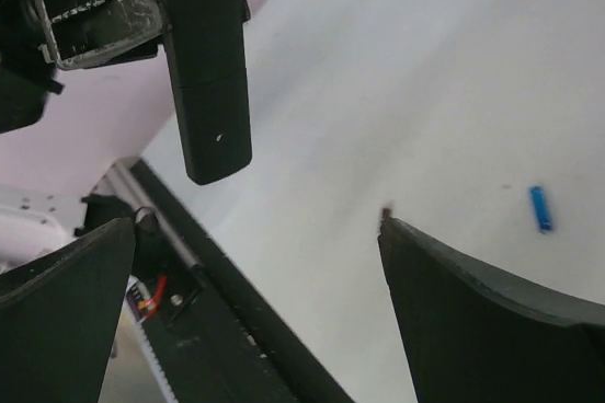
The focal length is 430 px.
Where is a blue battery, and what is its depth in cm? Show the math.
Location: (543, 216)
Opposite edges: (535, 186), (547, 232)
Apparent size = sqrt((547 - 535)^2 + (232 - 186)^2) = 48 px
Actual size ≈ 4.3 cm
Distance from the camera = focal length * actual size / apparent size = 430 * 4.3 / 48 = 38.5 cm
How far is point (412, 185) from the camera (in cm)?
46.0
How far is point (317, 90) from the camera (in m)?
0.617
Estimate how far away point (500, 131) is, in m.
0.430
